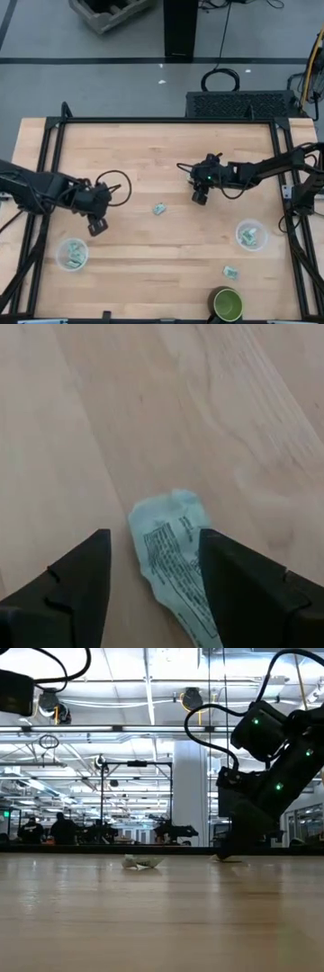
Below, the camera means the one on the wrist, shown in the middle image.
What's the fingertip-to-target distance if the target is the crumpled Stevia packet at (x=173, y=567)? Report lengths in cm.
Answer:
1.3 cm.
